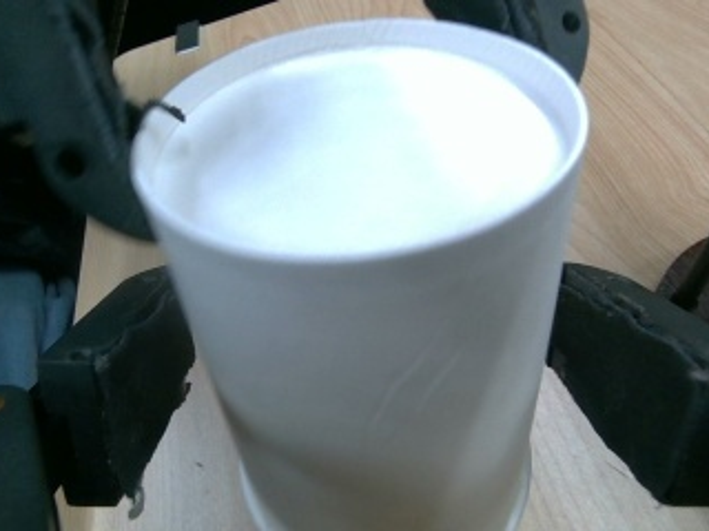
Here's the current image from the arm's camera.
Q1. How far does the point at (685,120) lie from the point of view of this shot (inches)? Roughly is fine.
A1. 10

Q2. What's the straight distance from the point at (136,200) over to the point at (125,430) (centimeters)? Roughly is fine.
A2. 3

